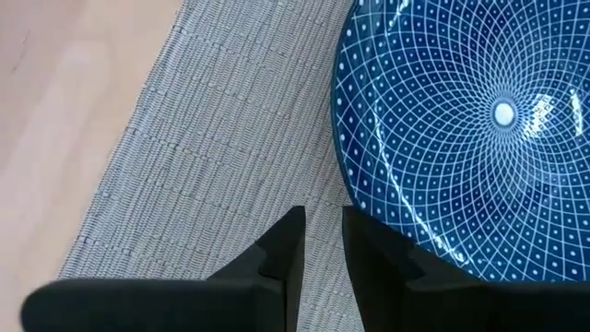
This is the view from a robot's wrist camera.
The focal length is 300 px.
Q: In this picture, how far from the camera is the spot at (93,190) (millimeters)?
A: 142 mm
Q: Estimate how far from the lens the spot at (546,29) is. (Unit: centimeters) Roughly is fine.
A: 17 cm
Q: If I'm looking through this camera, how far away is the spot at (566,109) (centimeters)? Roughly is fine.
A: 18 cm
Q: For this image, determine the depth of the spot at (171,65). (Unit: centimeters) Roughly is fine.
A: 15 cm
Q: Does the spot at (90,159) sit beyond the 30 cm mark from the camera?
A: no
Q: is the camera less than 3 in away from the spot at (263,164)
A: no
